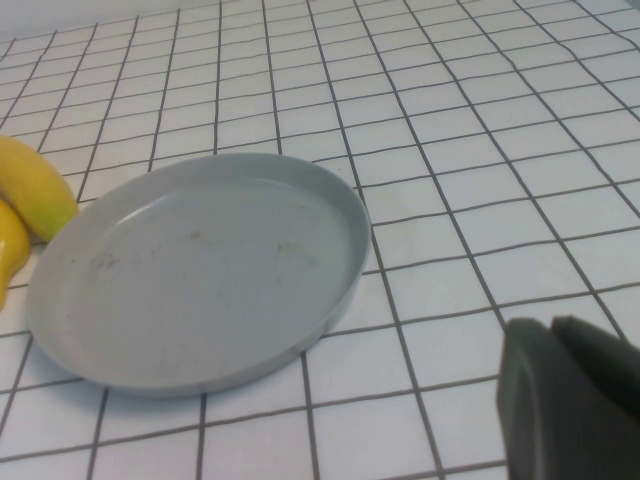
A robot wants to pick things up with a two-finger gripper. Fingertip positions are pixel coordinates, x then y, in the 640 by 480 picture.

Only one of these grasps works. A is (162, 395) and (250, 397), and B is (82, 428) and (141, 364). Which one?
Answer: B

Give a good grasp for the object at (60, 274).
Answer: [[307, 286], [394, 306]]

